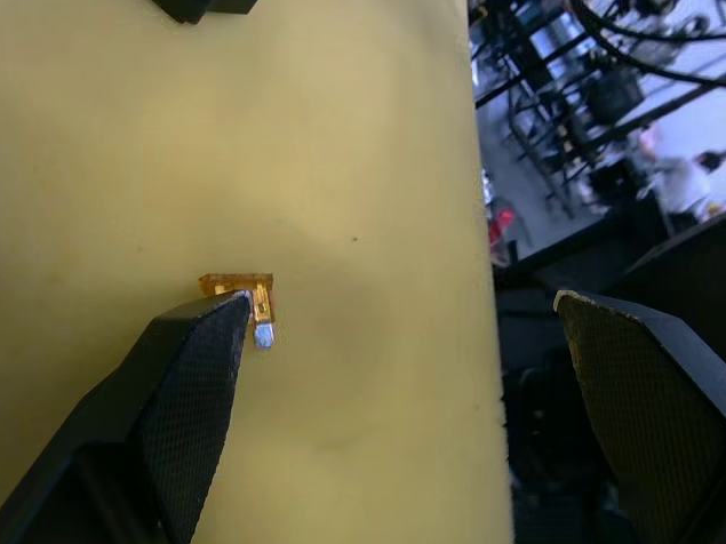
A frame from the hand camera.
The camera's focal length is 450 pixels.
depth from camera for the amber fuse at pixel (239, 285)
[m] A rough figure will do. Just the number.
0.11
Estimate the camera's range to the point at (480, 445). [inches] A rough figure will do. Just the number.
6
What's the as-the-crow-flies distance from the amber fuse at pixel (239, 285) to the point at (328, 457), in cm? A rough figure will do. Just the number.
5
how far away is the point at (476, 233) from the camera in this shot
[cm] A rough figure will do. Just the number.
22
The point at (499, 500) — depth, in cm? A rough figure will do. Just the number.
15
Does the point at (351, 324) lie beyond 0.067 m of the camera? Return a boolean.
True
